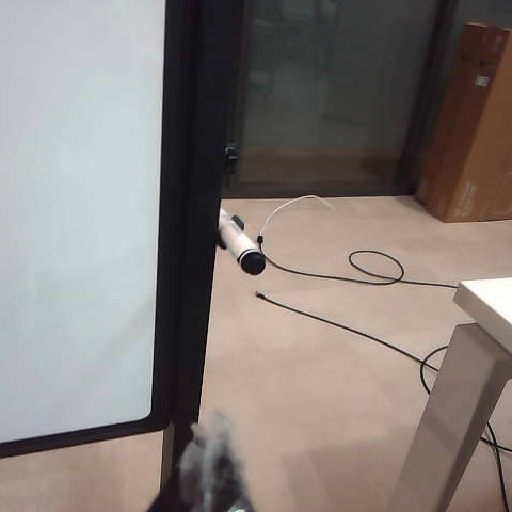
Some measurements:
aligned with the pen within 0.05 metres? no
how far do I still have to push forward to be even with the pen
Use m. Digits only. 0.188
